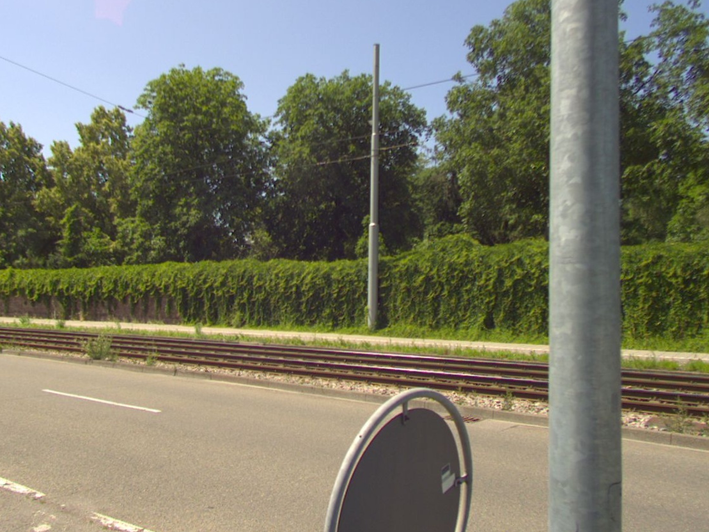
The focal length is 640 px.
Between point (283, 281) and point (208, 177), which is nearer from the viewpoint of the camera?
point (283, 281)

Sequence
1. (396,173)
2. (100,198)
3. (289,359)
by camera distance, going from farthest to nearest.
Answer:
(100,198) > (396,173) > (289,359)

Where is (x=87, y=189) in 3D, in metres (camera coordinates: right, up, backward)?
(-19.56, 5.49, -44.69)

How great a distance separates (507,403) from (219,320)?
20.6 metres

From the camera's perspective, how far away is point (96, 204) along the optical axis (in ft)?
146

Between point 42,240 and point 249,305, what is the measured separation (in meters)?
25.4

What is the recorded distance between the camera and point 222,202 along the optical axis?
33166mm

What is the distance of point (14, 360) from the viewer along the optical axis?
1450 cm

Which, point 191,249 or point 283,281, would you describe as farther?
point 191,249

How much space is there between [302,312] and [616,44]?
2424cm

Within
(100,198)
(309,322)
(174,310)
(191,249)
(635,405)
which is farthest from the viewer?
(100,198)

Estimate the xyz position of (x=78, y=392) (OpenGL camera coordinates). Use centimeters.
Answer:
(-438, -196, -957)

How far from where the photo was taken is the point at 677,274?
19.1 m

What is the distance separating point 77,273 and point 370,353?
76.3 ft

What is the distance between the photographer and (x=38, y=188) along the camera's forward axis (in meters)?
47.4

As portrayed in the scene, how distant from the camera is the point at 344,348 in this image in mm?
18965

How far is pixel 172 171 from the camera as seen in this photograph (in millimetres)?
35717

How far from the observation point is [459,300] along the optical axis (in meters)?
22.3

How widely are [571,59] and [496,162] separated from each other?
26.2 metres

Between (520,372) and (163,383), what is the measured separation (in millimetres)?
7173

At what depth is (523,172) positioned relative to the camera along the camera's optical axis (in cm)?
2749

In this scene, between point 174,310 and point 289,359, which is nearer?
point 289,359

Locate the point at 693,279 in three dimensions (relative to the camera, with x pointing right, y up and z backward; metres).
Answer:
(9.03, -0.38, -18.93)
